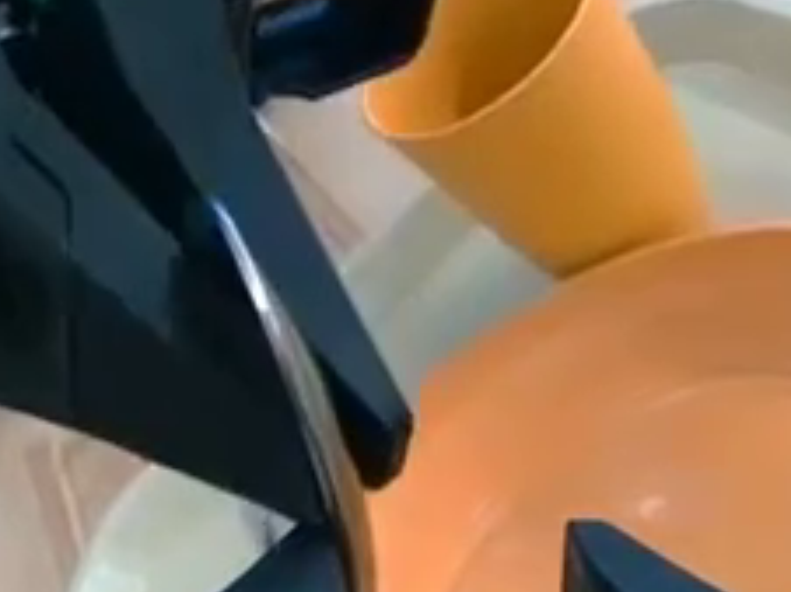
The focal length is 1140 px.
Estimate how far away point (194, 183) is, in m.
0.121
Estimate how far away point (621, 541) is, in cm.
10.2
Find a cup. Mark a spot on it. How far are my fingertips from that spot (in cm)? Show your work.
Where the fingertips would meet: at (461, 570), depth ≈ 10.9 cm
Cup: at (526, 110), depth ≈ 30.1 cm
Ahead = object depth - fingertip depth = 30.1 - 10.9 = 19.2 cm
Right of the fingertips ≈ 3.6 cm
Down from the fingertips ≈ -8.9 cm
Straight-line distance = √(ahead² + right² + down²) = √(19.2² + 3.6² + (-8.9)²) = 21.5 cm
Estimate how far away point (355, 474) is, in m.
0.119
